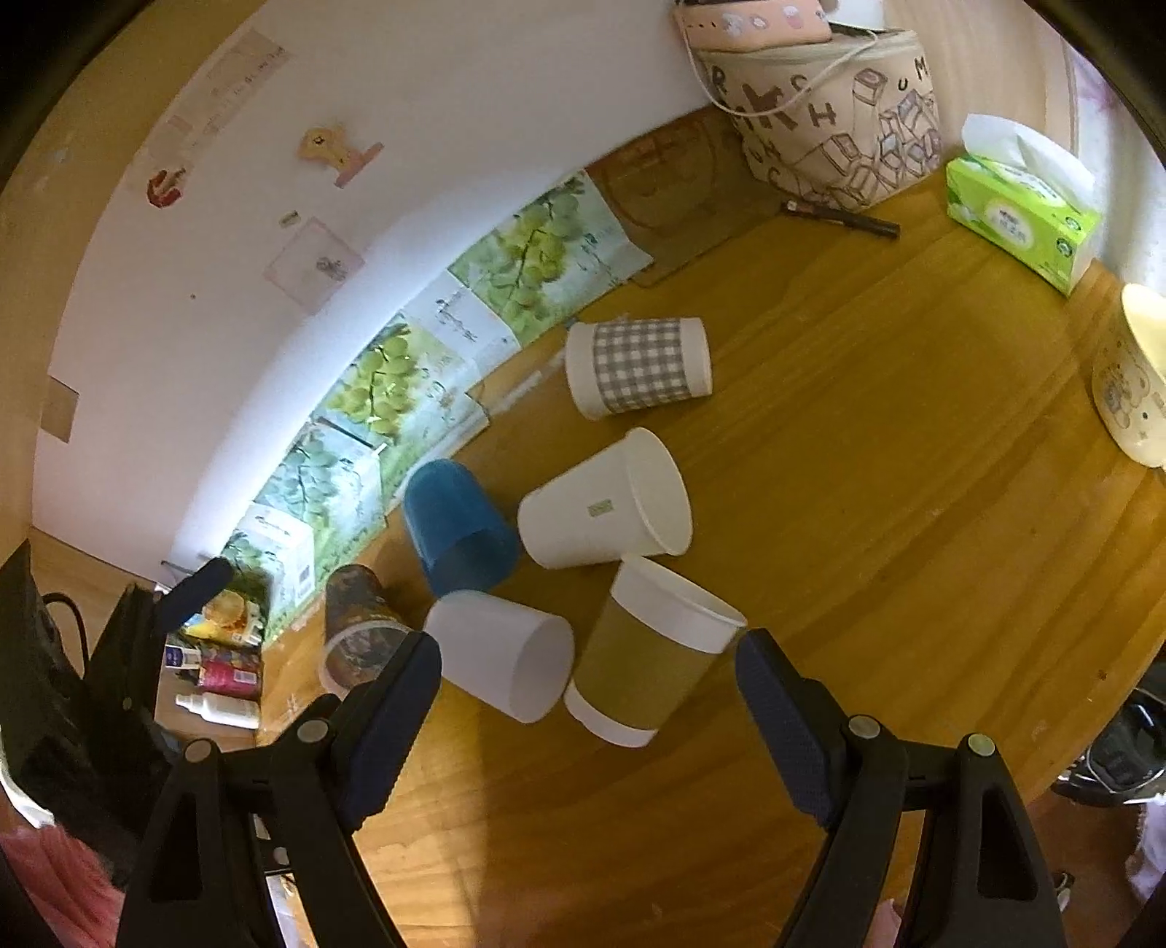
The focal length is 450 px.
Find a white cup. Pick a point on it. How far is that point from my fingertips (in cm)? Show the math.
Where the fingertips would meet: pixel (593, 639), depth ≈ 12.9 cm
White cup: pixel (617, 504), depth ≈ 22.7 cm
Forward = object depth - fingertip depth = 22.7 - 12.9 = 9.8 cm
Right of the fingertips ≈ 1.3 cm
Down from the fingertips ≈ -4.2 cm
Total distance = √(forward² + right² + down²) = √(9.8² + 1.3² + (-4.2)²) = 10.7 cm
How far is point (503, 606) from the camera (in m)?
0.271
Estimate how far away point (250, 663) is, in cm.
49.9
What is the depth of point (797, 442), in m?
0.257
